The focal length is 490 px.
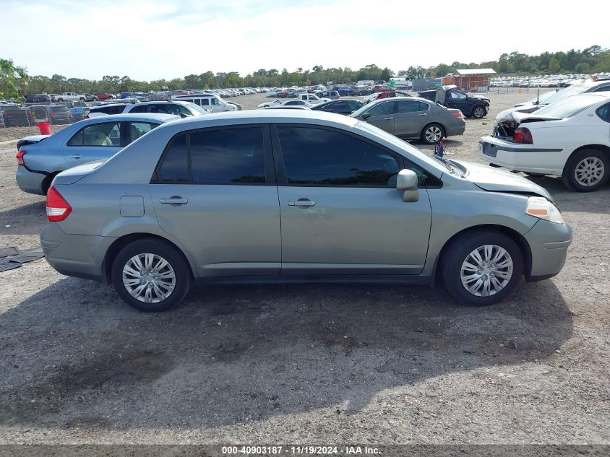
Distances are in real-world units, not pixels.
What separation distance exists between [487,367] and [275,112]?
2.94m

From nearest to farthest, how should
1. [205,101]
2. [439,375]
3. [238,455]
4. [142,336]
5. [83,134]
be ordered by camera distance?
[238,455] → [439,375] → [142,336] → [83,134] → [205,101]

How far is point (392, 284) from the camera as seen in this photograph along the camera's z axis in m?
4.88

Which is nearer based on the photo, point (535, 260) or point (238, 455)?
point (238, 455)

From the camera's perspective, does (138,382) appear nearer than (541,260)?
Yes

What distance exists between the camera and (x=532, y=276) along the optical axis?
449 cm

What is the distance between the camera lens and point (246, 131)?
14.7 feet

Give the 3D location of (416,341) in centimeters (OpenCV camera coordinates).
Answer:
(91, 92, 400)

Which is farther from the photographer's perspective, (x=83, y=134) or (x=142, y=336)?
(x=83, y=134)

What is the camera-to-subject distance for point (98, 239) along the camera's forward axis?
4.50 meters

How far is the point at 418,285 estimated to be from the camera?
5.02 m

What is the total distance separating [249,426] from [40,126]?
14748 mm

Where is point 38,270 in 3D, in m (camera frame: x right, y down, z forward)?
(-3.24, 0.51, 5.96)

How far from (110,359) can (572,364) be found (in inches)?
139

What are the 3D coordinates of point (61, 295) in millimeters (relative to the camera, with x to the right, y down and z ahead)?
(-2581, 711, 5186)

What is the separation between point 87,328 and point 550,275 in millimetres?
4259

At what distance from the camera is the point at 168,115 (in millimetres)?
9373

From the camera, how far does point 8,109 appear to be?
28440mm

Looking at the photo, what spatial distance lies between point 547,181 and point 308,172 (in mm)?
7296

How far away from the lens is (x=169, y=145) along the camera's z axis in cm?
450

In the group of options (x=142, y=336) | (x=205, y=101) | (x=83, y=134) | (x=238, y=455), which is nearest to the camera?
(x=238, y=455)

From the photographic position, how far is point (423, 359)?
3733 mm

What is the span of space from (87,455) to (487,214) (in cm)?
350
